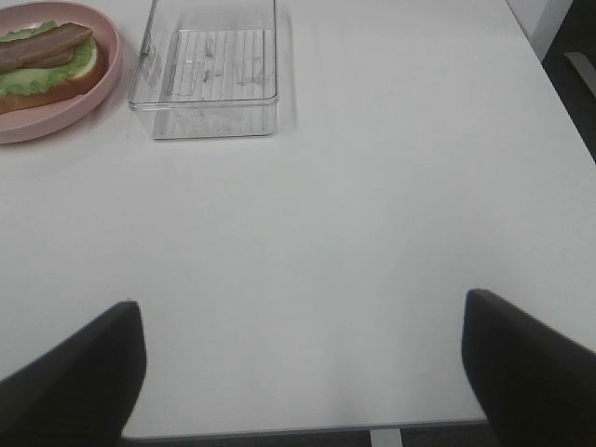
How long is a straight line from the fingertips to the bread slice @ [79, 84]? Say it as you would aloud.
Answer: Forty-four centimetres
